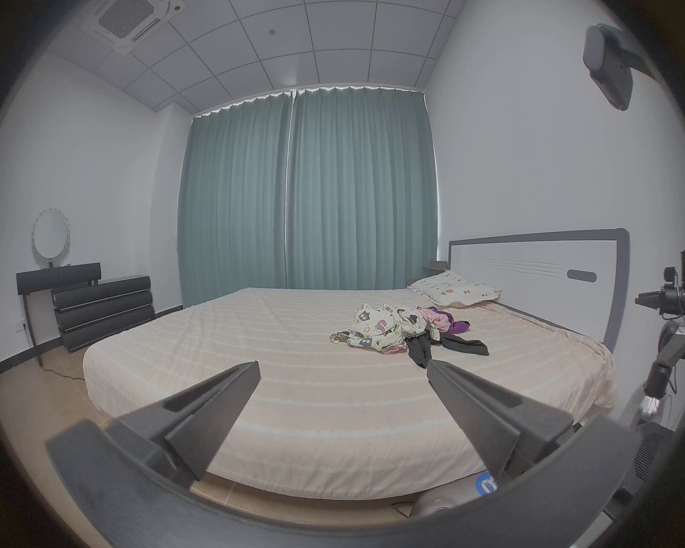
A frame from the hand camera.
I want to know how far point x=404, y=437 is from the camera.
0.9ft from the camera.
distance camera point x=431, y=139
Approximately 5.8ft.
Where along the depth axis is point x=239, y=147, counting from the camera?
Point x=239, y=147 sits about 6.1ft away.
